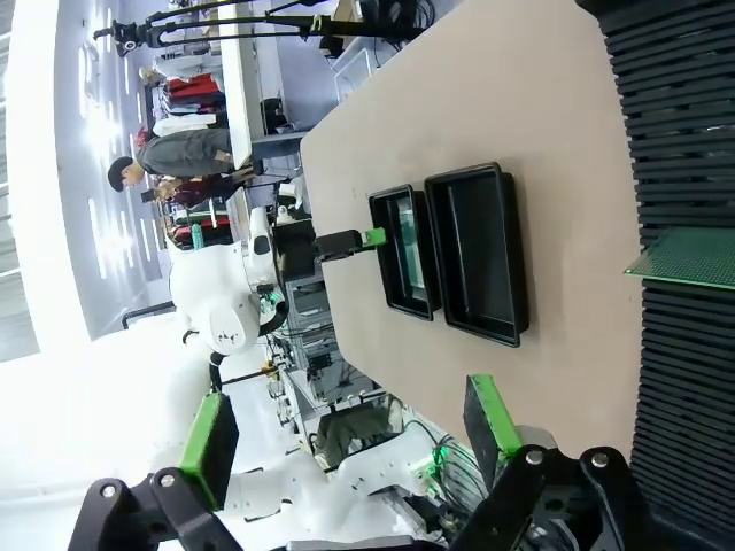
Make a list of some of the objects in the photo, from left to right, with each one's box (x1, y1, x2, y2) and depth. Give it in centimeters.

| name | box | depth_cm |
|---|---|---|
| black tripod | [93, 0, 424, 57] | 100.6 |
| black plastic tray | [369, 185, 441, 320] | 68.2 |
| black plastic tray | [425, 163, 528, 347] | 46.8 |
| black ribbed rack | [578, 0, 735, 550] | 19.2 |
| green circuit board | [625, 227, 735, 289] | 18.3 |

